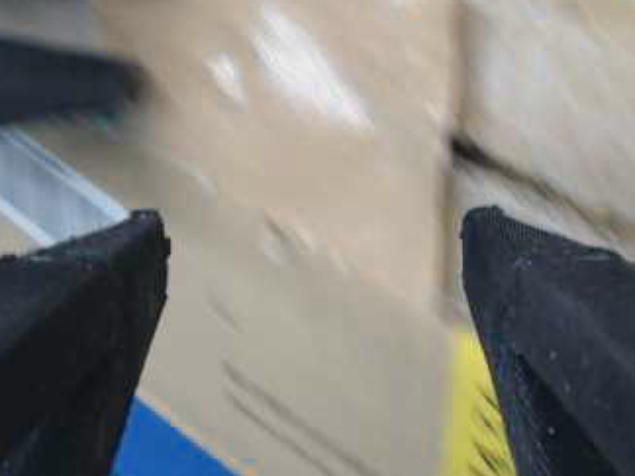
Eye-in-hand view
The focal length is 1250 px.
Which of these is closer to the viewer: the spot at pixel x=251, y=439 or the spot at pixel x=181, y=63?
the spot at pixel x=181, y=63

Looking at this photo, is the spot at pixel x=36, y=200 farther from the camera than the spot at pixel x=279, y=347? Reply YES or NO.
YES

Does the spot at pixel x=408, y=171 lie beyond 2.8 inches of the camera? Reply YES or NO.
YES

